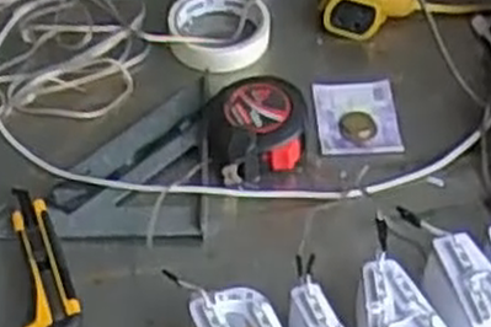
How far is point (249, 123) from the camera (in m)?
0.752
